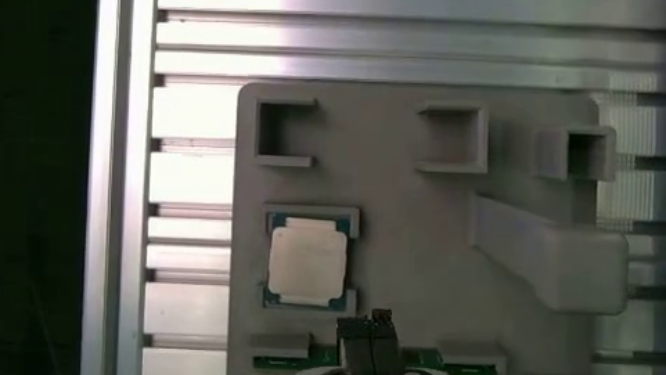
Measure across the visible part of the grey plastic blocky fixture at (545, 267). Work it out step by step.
True span ≈ 2.8 cm
Endpoints: (537, 297), (557, 225)
Span in pixels = √((557 - 537)² + (297 - 225)²) = 75 px
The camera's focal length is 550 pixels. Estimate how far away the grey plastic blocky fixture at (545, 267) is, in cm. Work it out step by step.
Depth = focal length · true span / span in pixels = 550 · 2.8 / 75 = 20.5 cm
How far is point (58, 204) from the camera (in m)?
1.180
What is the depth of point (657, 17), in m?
0.339
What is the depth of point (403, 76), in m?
0.339
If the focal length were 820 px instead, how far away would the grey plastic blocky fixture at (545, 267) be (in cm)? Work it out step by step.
Depth = focal length · true span / span in pixels = 820 · 2.8 / 75 = 30.6 cm
